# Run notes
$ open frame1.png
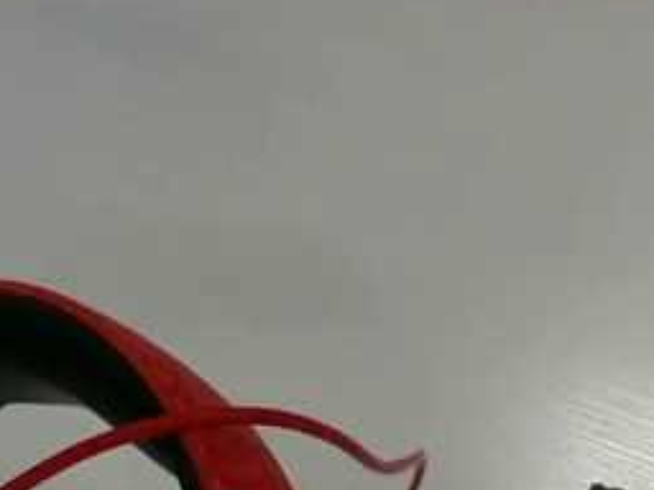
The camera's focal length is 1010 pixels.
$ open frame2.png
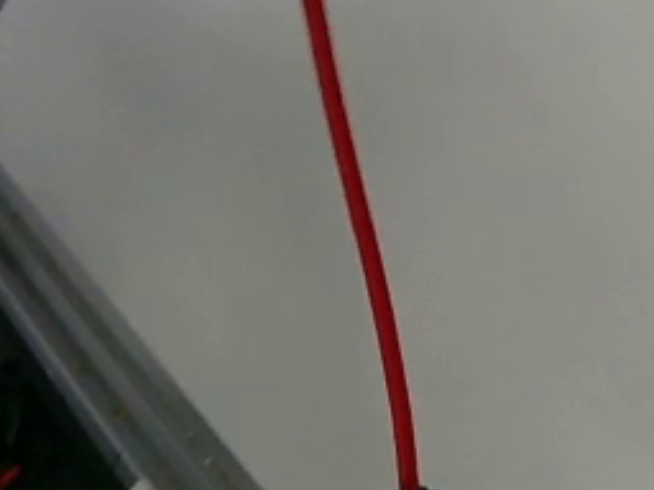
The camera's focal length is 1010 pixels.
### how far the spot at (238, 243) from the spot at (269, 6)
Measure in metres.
0.105 m.

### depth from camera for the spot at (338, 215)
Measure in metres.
0.377 m.

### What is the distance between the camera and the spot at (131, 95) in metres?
0.501 m.

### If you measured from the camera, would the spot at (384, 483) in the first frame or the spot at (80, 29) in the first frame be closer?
The spot at (384, 483) in the first frame.

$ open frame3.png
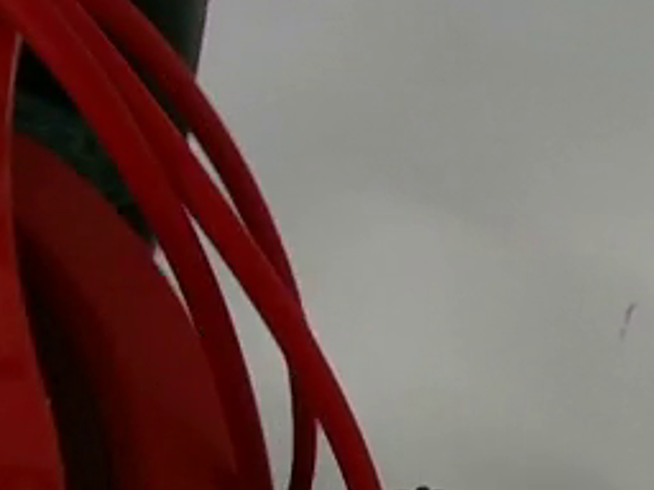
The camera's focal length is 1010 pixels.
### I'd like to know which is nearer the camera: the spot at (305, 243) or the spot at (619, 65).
The spot at (619, 65).

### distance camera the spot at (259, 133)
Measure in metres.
0.570 m.

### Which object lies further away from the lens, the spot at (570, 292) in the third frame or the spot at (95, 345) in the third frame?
The spot at (570, 292) in the third frame.

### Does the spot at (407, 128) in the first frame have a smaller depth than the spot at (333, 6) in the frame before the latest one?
No.

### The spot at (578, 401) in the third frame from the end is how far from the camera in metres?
0.419 m.

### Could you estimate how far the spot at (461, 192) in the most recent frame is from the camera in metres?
0.419 m.

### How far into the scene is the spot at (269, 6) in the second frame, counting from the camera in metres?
0.446 m.

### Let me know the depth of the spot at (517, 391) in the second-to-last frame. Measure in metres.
0.298 m.

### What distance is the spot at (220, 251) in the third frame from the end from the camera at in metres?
0.467 m.

